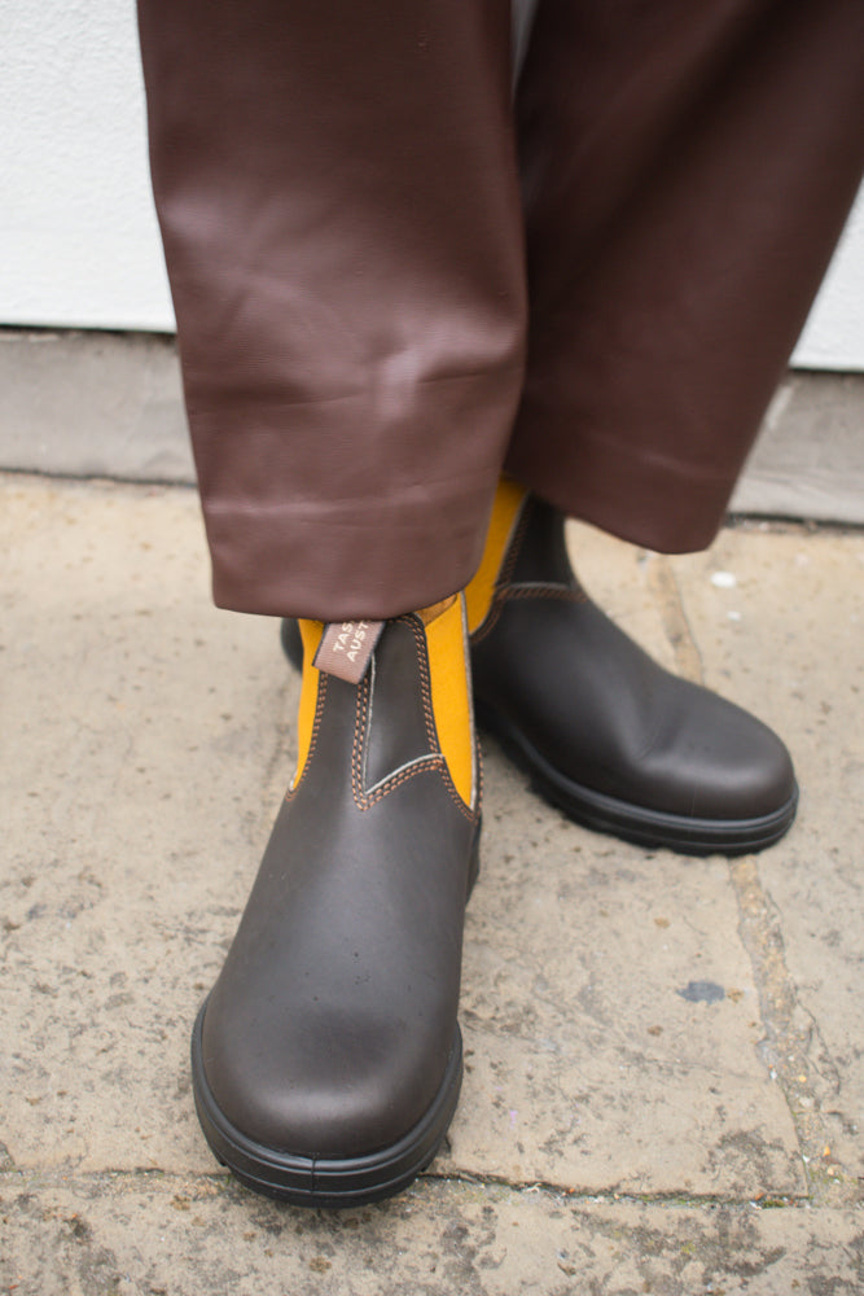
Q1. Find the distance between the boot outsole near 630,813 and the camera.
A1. Approx. 25.0 inches

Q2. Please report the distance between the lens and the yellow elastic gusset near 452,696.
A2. Approx. 22.4 inches

